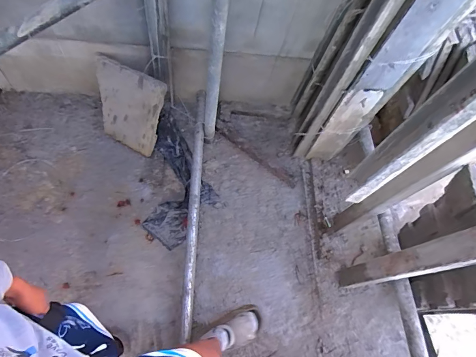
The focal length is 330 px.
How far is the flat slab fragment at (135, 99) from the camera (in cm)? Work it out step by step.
Edges: (98, 55), (149, 156)
Actual size ≈ 50.5 cm
Size in pixels = √((149 - 98)² + (156 - 55)²) = 113 px
Distance = focal length × actual size / size in pixels = 330 × 50.5 / 113 = 147.5 cm
